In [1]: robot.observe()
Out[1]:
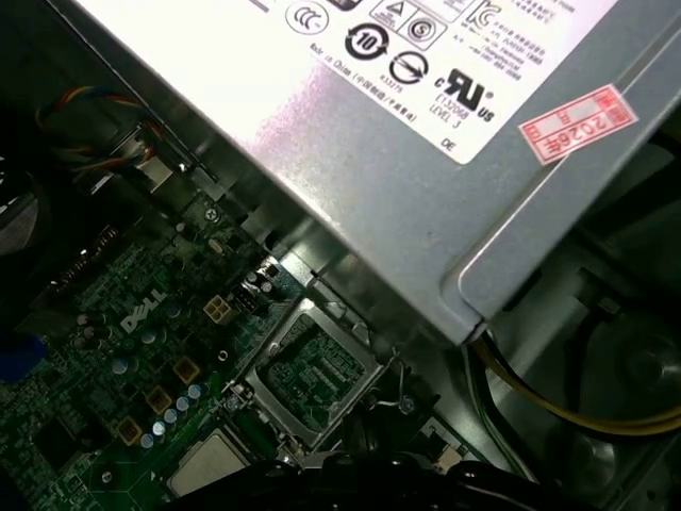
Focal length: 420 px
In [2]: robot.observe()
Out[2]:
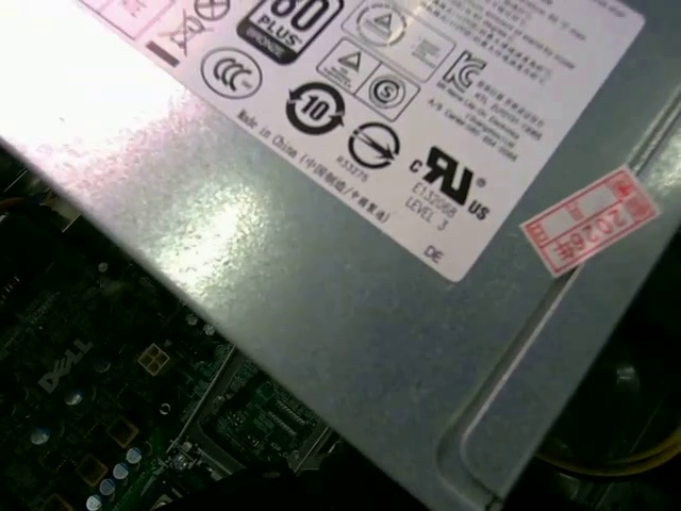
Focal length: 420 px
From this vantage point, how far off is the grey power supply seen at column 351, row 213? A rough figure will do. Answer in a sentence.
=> The distance between the lens and the grey power supply seen at column 351, row 213 is 0.05 m.
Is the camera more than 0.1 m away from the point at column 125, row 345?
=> yes
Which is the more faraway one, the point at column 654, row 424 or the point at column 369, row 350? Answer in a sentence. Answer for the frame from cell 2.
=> Comparing the point at column 369, row 350 and the point at column 654, row 424, the more distant object is the point at column 654, row 424.
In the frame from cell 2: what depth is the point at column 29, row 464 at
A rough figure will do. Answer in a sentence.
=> Relative to the camera, the point at column 29, row 464 sits at a depth of 0.17 m.
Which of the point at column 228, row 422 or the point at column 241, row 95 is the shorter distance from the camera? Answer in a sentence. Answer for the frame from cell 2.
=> Between the point at column 241, row 95 and the point at column 228, row 422, the nearer to the camera turns out to be the point at column 241, row 95.
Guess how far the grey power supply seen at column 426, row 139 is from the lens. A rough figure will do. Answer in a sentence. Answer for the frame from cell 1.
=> The camera sees the grey power supply seen at column 426, row 139 at a depth of 0.06 m.
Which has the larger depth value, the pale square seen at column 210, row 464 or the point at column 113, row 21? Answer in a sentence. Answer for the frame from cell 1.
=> When the pale square seen at column 210, row 464 and the point at column 113, row 21 are compared by camera distance, the farther is the pale square seen at column 210, row 464.
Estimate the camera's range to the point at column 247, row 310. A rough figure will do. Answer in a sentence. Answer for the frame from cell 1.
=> Along the camera's viewing axis, the point at column 247, row 310 is 0.20 m out.
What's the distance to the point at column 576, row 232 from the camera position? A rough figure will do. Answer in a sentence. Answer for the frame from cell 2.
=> The distance from the camera to the point at column 576, row 232 is 0.05 m.
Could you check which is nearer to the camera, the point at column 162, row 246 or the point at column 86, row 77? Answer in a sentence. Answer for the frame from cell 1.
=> Looking at the point at column 162, row 246 and the point at column 86, row 77, the camera sits closer to the point at column 86, row 77.
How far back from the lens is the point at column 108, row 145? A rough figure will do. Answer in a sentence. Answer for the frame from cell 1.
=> From where the picture was taken, the point at column 108, row 145 is about 0.18 m away.
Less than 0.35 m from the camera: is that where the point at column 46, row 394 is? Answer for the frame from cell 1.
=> yes
